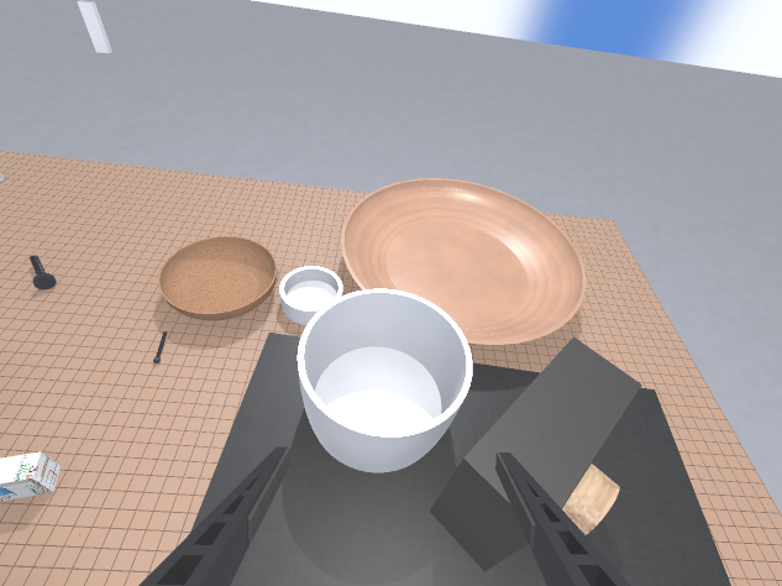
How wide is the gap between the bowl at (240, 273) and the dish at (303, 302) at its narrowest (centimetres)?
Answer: 0.4
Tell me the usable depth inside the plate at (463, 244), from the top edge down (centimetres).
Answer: 2.9
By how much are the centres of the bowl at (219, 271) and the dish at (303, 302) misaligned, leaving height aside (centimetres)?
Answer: 7.7
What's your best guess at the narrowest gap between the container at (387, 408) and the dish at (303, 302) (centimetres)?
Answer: 3.6
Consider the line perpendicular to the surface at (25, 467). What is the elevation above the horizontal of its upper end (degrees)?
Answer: 89
